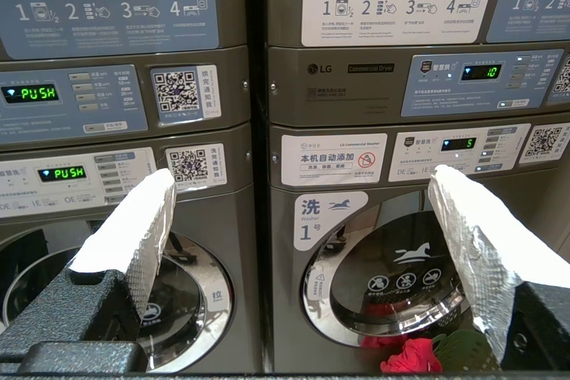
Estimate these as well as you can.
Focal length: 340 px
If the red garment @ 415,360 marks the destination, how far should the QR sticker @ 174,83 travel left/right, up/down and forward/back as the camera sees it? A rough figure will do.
right by 54 centimeters / down by 63 centimeters / forward by 39 centimeters
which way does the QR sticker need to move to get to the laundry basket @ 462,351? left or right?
right
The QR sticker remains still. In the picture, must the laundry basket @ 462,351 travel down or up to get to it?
up
